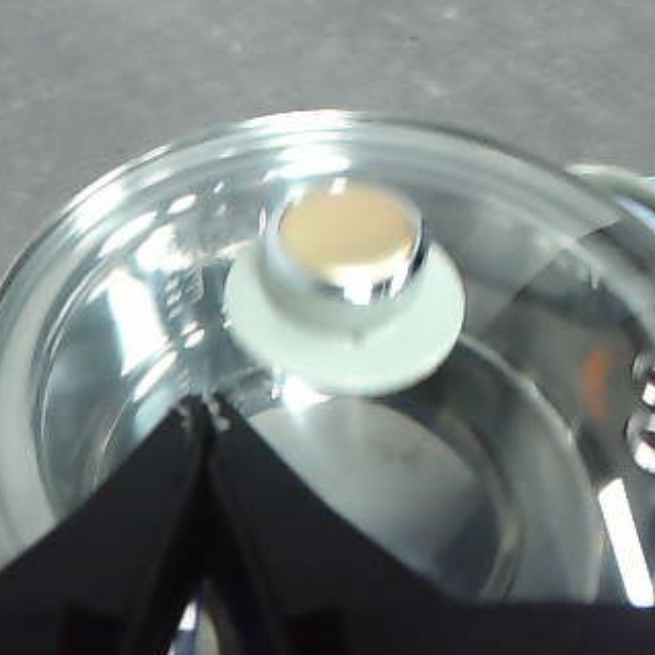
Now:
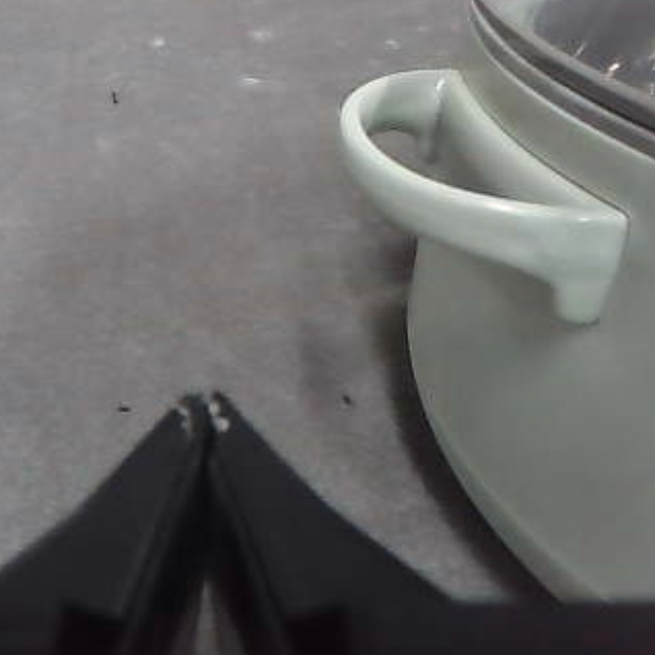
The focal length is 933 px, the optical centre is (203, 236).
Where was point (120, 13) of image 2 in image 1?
out of view
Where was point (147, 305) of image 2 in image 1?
out of view
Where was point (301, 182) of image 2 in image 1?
out of view
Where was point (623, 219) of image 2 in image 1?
out of view
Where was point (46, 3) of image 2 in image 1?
out of view
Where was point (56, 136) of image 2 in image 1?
out of view
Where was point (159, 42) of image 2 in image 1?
out of view
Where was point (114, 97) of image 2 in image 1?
out of view
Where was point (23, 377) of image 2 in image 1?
out of view
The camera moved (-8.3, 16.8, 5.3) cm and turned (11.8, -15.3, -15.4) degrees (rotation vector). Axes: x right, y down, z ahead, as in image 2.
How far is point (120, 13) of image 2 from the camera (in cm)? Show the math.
Same point in image 1: out of view, so can't triangulate
Depth ≈ 63.4 cm
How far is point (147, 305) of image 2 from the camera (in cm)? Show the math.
Same point in image 1: out of view, so can't triangulate
Depth ≈ 35.8 cm
